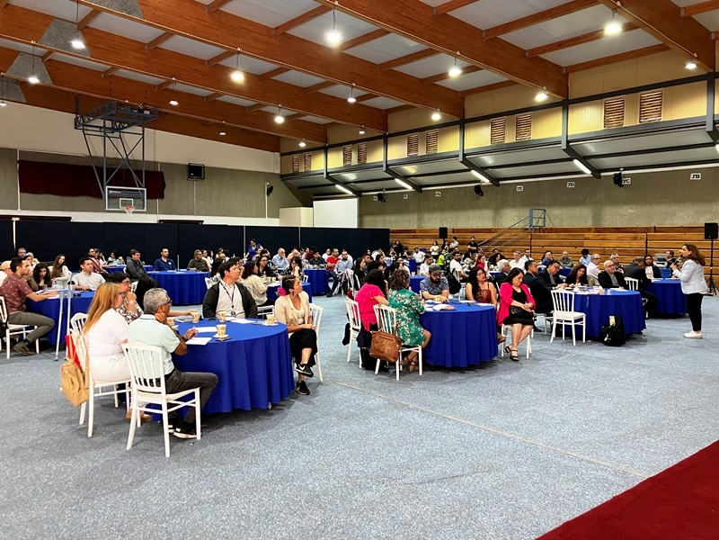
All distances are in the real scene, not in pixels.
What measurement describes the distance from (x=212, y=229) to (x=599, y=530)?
1639 centimetres

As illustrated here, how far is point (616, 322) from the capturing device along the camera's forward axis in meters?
6.80

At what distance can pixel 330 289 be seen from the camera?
13.4 metres

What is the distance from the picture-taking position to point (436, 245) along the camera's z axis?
18.3 m

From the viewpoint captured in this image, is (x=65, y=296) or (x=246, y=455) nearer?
(x=246, y=455)

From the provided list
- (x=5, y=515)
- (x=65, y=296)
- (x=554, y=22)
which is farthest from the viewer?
(x=554, y=22)

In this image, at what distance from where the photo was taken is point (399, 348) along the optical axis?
16.5ft

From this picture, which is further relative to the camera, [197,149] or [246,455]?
[197,149]

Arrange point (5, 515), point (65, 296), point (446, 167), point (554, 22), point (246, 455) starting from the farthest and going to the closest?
point (446, 167) > point (554, 22) > point (65, 296) > point (246, 455) > point (5, 515)

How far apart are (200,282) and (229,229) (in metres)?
7.31

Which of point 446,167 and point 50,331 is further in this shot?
point 446,167

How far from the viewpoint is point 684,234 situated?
13.7 m

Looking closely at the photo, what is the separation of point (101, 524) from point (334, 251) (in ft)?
43.5

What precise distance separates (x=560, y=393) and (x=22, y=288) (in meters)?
5.99

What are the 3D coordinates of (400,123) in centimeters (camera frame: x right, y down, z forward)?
(140, -501, 1792)

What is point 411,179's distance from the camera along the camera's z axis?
19359 mm

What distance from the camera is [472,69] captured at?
1296 centimetres

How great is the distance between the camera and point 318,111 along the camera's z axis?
49.6 feet

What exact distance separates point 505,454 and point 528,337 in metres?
2.98

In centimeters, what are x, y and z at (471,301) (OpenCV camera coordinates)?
(132, 37, 619)

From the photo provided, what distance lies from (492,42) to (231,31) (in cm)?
501

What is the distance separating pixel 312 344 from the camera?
4867 mm

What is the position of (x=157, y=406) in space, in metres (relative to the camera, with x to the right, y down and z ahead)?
(-1.60, 1.08, 4.14)
